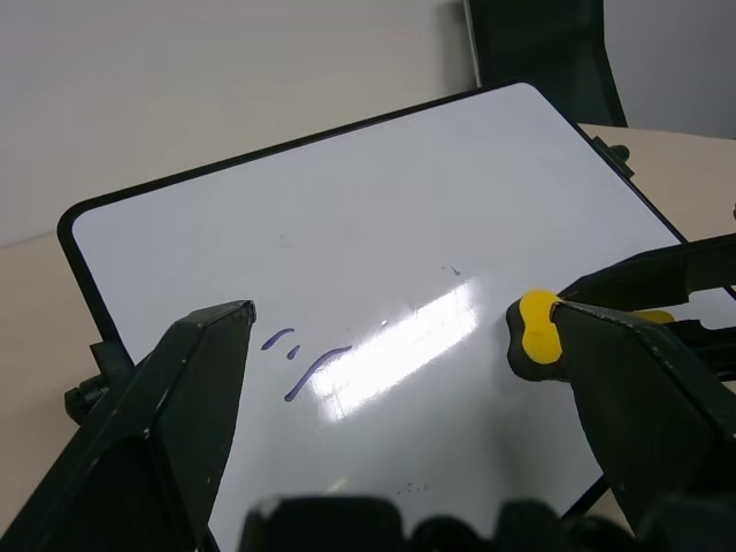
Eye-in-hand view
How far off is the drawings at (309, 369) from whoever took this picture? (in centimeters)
16.8 cm.
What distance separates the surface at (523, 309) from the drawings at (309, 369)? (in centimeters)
9.0 cm.
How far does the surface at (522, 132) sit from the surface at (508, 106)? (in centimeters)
2.2 cm.
